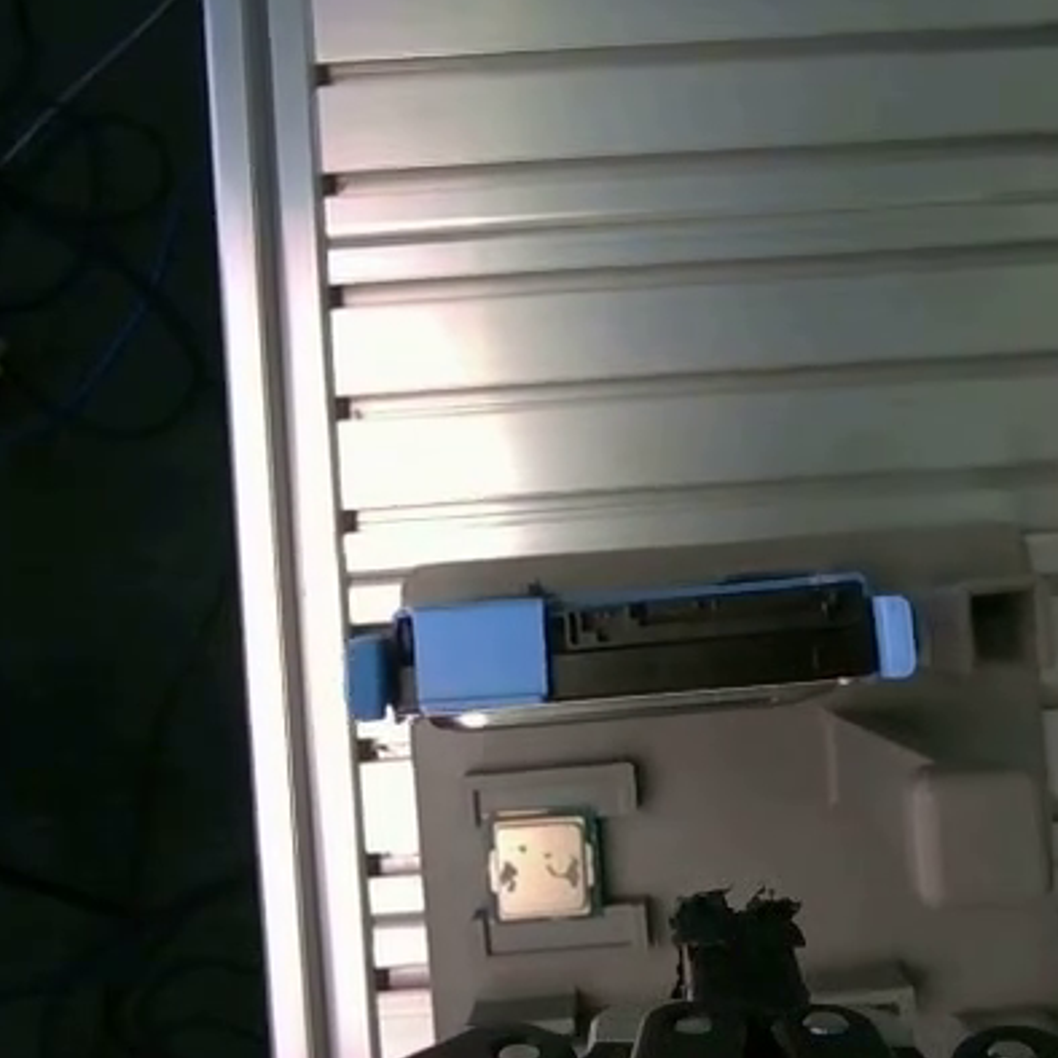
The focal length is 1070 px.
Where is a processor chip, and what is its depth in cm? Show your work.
Location: (543, 849)
Endpoints: (490, 867), (594, 867)
Span in pixels = 594 - 490 = 104 px
Physical span ≈ 3.4 cm
Distance from the camera = focal length · physical span / span in pixels = 1070 · 3.4 / 104 = 35.0 cm
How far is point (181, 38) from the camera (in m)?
1.18
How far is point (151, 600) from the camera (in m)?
1.15
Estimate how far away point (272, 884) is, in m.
0.36
